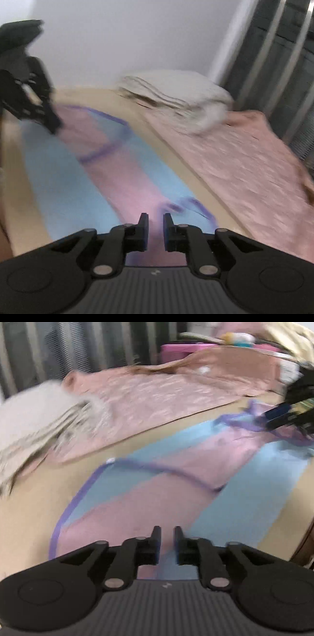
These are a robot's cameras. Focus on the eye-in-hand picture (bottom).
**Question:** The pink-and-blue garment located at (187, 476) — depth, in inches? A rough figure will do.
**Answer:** 9

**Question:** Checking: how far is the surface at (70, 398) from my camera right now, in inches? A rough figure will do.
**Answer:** 13

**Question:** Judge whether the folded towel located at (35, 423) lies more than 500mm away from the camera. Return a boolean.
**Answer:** false

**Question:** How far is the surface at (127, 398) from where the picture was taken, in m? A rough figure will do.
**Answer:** 0.47

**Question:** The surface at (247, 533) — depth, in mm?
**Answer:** 164

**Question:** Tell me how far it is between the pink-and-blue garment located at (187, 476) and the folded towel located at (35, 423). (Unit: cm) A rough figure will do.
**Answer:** 31

